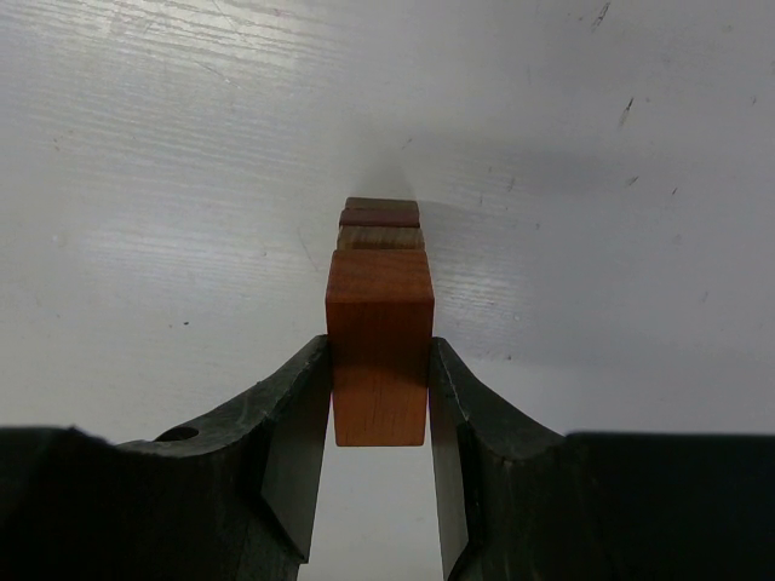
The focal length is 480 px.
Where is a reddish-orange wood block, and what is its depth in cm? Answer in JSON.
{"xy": [380, 289], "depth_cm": 13.3}
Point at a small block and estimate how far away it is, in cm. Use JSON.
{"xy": [354, 236], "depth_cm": 16.3}
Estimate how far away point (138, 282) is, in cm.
21.4
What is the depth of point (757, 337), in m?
0.24
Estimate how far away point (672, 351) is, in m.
0.24
